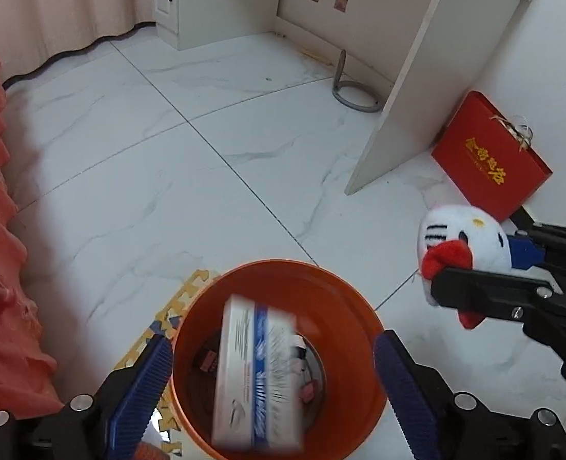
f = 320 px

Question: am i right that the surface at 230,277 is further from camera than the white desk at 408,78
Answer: No

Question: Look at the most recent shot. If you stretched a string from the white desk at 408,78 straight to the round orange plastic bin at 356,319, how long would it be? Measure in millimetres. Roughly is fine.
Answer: Approximately 509 mm

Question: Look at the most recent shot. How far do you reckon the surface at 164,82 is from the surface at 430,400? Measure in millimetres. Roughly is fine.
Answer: Approximately 1287 mm

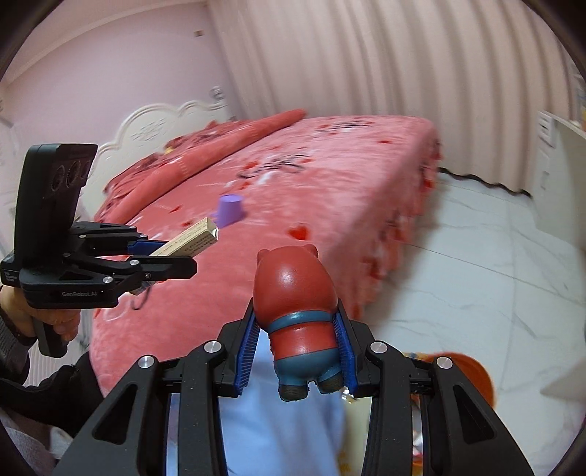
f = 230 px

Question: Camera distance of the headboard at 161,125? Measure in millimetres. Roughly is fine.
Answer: Approximately 1762 mm

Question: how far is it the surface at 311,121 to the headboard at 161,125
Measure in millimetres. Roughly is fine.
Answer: Approximately 1531 mm

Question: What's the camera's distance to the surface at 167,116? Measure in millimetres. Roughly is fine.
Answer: Approximately 1773 mm

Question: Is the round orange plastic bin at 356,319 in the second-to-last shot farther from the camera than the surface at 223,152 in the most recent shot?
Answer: No

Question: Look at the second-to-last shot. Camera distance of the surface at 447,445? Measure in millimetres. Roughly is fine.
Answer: Approximately 58 mm

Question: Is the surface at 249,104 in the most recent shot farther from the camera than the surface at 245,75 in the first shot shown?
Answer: Yes

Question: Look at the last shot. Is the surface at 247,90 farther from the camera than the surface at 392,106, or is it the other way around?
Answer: The surface at 247,90

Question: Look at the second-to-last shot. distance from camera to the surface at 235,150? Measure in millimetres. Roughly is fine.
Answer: Approximately 918 mm

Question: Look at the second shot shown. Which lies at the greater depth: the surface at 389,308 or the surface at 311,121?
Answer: The surface at 311,121

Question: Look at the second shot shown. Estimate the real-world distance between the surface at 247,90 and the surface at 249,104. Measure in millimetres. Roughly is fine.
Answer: Approximately 186 mm

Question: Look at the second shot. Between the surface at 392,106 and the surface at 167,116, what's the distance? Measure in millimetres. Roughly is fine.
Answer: Approximately 2091 mm

